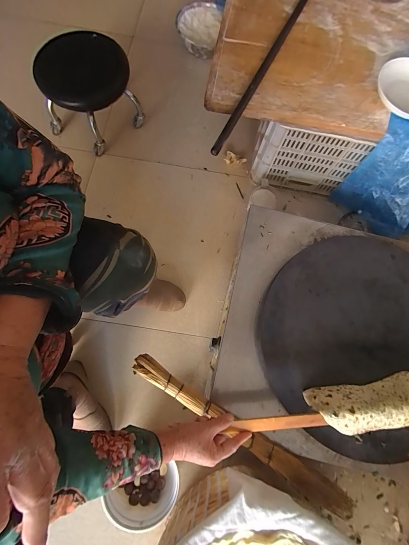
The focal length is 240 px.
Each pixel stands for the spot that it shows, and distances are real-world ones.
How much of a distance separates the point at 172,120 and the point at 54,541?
1.365 m

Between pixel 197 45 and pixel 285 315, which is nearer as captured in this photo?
pixel 285 315

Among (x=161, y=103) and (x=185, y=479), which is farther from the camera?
(x=161, y=103)

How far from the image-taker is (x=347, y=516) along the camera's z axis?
2.225ft

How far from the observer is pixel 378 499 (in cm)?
68.6

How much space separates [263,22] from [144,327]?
0.970m

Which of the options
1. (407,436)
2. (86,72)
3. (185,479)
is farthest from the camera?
(86,72)

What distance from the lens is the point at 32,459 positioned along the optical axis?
198mm

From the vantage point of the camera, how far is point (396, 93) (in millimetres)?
630

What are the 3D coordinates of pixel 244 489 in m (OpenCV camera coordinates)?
(0.073, 0.395, 0.438)

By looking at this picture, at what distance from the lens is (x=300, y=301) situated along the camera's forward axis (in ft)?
1.934

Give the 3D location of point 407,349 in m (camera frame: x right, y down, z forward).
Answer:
(0.481, 0.183, 0.571)

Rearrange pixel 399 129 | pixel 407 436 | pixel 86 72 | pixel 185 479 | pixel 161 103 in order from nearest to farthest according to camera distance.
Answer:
pixel 407 436
pixel 399 129
pixel 185 479
pixel 86 72
pixel 161 103

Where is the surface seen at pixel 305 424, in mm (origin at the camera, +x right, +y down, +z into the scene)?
(198, 299, 472)

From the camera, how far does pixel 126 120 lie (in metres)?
0.928

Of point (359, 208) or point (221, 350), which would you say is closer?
point (221, 350)

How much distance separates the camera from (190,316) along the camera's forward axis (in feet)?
2.558

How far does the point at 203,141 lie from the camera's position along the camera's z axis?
943mm

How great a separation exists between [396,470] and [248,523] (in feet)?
1.274

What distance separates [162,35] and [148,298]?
47.30 inches

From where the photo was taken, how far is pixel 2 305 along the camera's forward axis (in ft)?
0.715

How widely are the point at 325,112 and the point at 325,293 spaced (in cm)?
46.0

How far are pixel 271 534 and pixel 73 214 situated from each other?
613 millimetres
